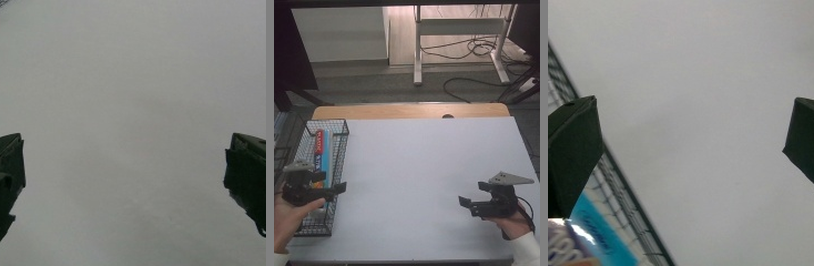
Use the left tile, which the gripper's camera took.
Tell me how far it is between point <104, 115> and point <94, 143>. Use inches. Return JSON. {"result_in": 1.2}
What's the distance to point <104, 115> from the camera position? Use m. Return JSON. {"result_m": 0.222}
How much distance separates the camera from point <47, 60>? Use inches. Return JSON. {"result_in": 11.1}
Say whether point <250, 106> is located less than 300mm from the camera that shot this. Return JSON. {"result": true}
